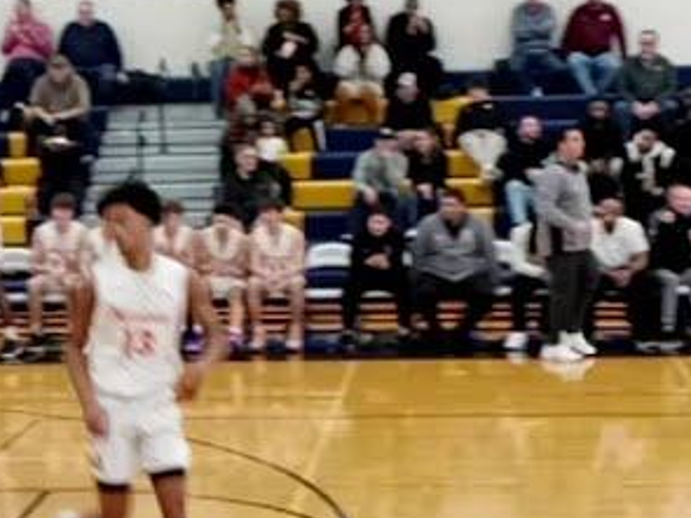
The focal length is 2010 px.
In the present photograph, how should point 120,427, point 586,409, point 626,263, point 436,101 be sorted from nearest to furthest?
1. point 120,427
2. point 586,409
3. point 626,263
4. point 436,101

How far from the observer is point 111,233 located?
777cm

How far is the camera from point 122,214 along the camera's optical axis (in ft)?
25.2

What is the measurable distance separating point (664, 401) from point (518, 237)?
408 centimetres

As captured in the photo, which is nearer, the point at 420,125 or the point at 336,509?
the point at 336,509

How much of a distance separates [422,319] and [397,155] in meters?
2.07

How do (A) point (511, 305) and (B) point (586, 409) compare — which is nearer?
(B) point (586, 409)

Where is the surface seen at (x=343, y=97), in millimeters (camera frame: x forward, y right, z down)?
(22127, -28, -1773)

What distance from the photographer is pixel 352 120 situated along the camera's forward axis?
2214cm

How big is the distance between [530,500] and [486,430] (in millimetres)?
2335

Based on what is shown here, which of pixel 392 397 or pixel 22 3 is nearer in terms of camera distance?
pixel 392 397

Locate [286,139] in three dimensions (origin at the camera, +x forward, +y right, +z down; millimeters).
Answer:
(21534, -628, -1278)

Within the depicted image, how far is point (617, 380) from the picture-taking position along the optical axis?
50.7 ft

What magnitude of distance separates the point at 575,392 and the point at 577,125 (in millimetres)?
6647

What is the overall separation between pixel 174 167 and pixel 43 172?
6.44 feet

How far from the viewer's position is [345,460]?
12.2 m

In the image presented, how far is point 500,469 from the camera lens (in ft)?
38.7

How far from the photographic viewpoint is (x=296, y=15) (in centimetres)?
2263

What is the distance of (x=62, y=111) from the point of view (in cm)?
2163

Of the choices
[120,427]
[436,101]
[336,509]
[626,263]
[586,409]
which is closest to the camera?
[120,427]

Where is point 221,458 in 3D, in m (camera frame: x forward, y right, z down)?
(12.35, -0.77, 1.23)

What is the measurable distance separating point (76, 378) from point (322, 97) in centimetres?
1458

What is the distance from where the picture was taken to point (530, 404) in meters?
14.3
